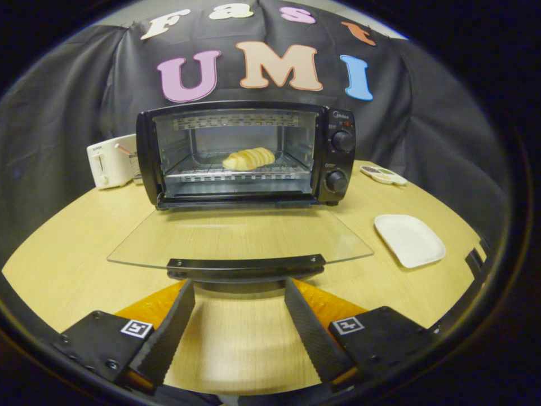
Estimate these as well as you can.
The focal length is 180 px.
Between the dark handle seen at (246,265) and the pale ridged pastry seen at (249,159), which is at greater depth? The pale ridged pastry.
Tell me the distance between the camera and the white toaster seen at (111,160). Approx. 0.372 metres.
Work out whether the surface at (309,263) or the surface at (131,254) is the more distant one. The surface at (131,254).
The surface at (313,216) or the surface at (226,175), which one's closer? The surface at (226,175).
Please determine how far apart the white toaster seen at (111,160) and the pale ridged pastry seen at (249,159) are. Approx. 0.430 metres.
